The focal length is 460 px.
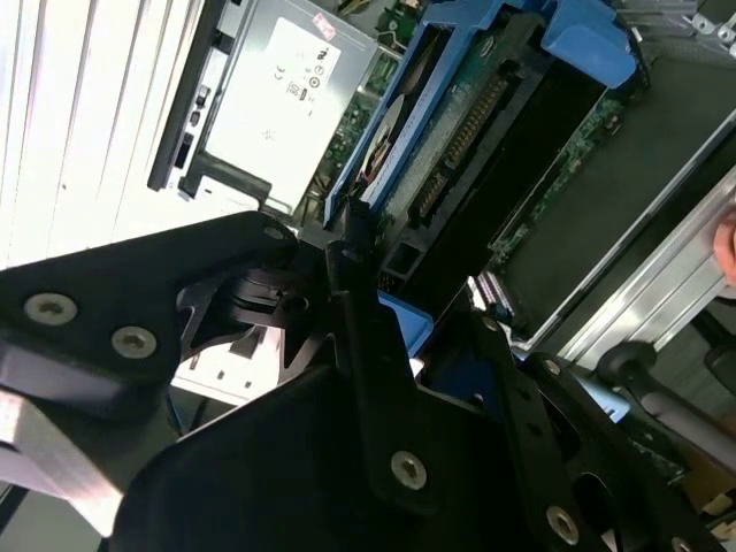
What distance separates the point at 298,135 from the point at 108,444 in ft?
0.92

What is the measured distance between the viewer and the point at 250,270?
101 millimetres

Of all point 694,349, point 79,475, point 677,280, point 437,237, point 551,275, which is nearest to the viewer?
point 79,475

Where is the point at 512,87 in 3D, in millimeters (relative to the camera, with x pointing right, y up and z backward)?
(33, 42, -101)

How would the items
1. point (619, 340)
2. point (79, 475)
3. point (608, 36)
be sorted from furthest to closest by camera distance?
1. point (619, 340)
2. point (608, 36)
3. point (79, 475)

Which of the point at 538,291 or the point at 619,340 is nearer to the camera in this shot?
the point at 538,291

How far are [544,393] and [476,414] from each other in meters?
0.03

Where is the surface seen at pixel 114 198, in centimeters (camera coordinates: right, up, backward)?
(-28.0, 8.4, -50.4)

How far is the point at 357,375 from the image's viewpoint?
3.03 inches

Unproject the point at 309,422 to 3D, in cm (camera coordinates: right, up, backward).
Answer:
(-0.9, -2.4, -7.3)

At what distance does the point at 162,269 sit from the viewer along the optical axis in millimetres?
82

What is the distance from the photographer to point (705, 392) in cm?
181.4

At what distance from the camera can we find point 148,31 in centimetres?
42.2

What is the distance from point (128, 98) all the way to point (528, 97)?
0.47 metres

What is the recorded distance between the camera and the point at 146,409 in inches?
2.59

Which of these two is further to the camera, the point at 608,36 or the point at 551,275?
the point at 551,275

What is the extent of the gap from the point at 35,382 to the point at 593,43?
4.52 inches

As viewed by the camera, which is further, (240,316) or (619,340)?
(619,340)

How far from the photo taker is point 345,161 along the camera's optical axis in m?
0.47

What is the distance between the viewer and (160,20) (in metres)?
0.42

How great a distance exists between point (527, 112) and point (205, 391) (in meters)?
0.65

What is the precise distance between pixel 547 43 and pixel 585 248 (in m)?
0.34

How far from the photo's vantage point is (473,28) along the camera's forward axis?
0.391 feet
